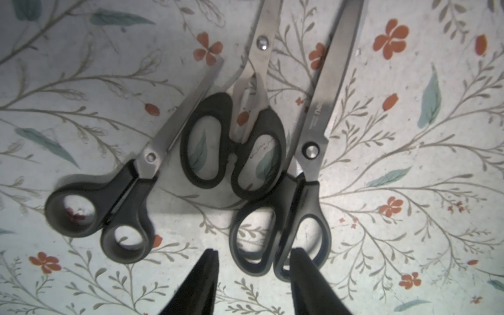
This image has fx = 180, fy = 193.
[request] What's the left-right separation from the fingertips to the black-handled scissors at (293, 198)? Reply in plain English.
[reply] 2.5 cm right, more or less.
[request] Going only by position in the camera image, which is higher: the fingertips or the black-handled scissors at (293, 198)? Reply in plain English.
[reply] In the camera image, the black-handled scissors at (293, 198) appears higher than the fingertips.
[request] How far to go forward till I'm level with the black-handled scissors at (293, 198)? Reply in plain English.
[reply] 2.2 cm ahead.
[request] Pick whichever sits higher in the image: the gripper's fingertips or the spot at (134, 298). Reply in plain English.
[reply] In the image, the gripper's fingertips appear higher than the spot at (134, 298).
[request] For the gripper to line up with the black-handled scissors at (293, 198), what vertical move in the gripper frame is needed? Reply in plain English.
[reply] Nudge it 1.9 cm up.
